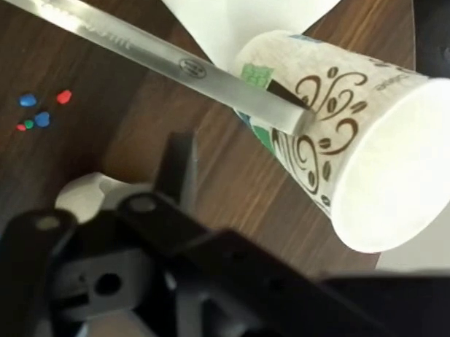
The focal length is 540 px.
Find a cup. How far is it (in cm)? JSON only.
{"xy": [377, 160], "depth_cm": 21.9}
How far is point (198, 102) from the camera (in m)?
0.322
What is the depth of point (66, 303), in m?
0.110
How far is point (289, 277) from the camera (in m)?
0.086
